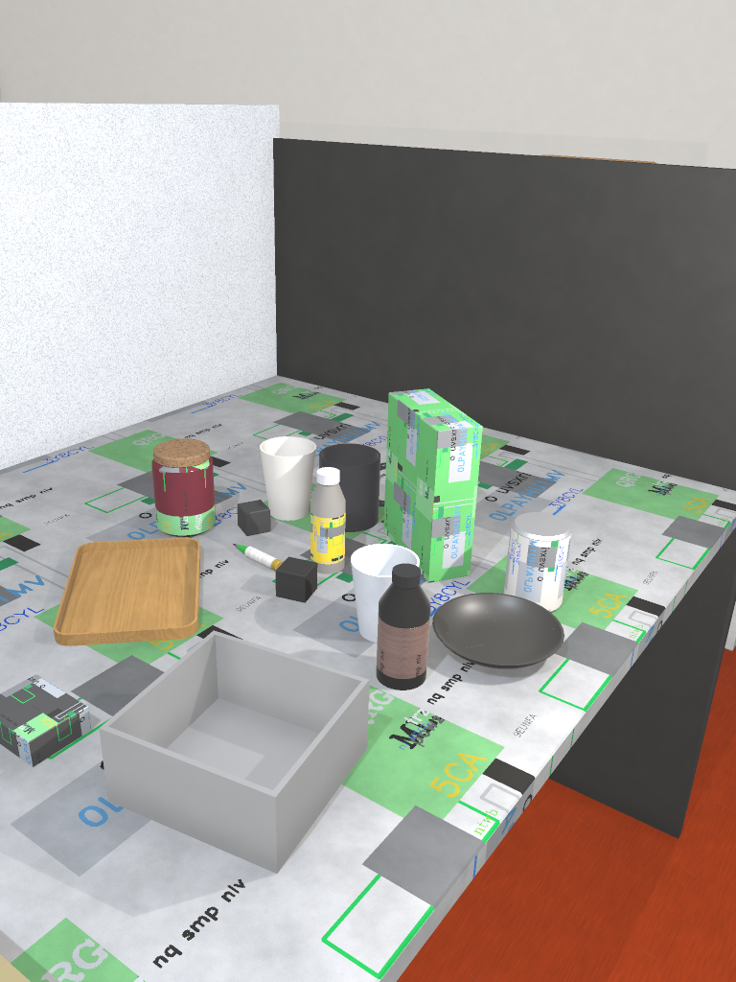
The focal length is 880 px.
[request] Find the distance between the can at pixel (538, 558) and the camera.
a. 0.58 m
b. 1.06 m
[reply] b.
[request] Quick one: the bottle at pixel (328, 523) nearer the lens than point (688, 703)?
a. Yes
b. No
[reply] a.
[request] Using depth, how far is the box at pixel (431, 481) from point (530, 574)?
a. 0.17 m
b. 0.26 m
[reply] a.
[request] If I drew a straight line from the can at pixel (538, 558) to the bottle at pixel (328, 523), how long would it be?
a. 0.13 m
b. 0.27 m
[reply] b.
[request] Give me the depth of the cube at pixel (253, 517).
a. 1.26 m
b. 0.74 m
[reply] a.
